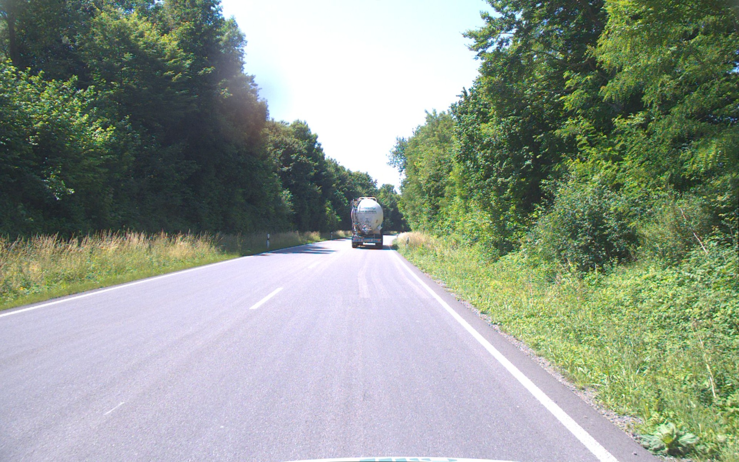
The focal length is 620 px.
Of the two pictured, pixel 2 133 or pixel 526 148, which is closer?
pixel 2 133

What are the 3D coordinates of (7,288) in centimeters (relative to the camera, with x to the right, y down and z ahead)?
(-767, 122, 1295)

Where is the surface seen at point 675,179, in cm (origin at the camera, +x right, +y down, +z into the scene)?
(749, -114, 1554)

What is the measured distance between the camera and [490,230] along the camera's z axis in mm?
28213

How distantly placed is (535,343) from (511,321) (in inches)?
89.7

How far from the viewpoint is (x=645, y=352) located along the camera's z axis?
24.7 feet

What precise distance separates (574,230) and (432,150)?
48331mm

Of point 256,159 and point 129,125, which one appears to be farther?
point 256,159

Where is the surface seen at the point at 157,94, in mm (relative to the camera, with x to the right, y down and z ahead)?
(-12187, -7088, 34702)

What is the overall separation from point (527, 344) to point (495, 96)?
13226mm

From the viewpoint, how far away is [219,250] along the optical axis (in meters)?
31.9

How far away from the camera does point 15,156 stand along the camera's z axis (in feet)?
65.1

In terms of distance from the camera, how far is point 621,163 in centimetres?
1738

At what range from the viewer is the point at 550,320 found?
414 inches

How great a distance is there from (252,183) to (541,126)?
3153 cm

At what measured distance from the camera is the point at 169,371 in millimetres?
6616

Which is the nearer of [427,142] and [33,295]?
[33,295]

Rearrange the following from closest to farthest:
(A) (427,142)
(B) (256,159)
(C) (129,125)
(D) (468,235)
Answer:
(C) (129,125)
(D) (468,235)
(B) (256,159)
(A) (427,142)

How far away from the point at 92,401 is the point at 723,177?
11.5 m

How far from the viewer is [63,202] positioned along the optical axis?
2401 cm

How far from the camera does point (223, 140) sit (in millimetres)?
40972

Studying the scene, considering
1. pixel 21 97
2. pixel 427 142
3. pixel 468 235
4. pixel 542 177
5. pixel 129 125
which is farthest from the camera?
pixel 427 142

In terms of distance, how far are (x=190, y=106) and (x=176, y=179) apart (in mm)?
4932
